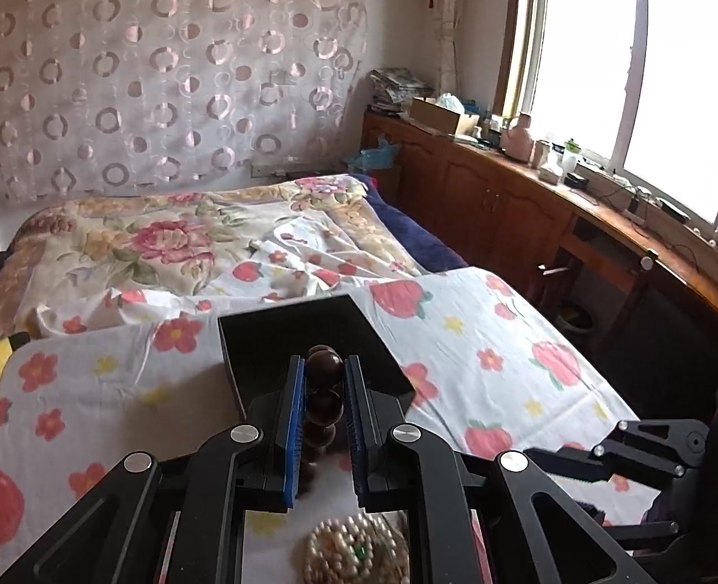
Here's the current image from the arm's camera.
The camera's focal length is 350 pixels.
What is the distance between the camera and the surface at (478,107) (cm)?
181.4 cm.
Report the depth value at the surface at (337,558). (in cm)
18.0 cm.
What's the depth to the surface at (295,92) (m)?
1.791 m.
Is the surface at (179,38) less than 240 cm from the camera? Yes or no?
Yes.
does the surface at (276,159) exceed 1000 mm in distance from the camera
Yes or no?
Yes.
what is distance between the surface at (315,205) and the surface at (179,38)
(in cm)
125.1 cm.
